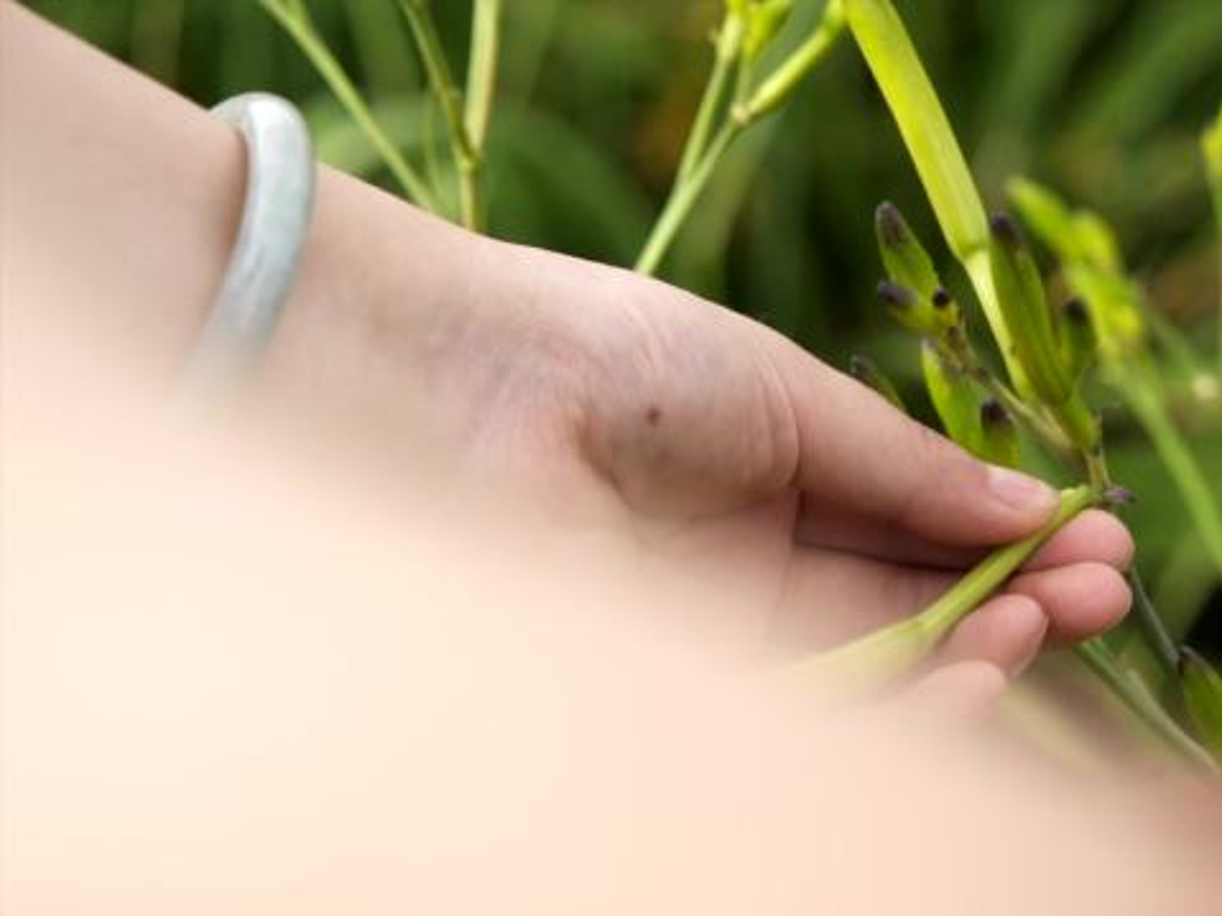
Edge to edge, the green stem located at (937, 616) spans 0.006 metres.
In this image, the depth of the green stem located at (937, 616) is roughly 0.710 metres.
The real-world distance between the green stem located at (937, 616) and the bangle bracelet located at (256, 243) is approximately 0.152 metres.
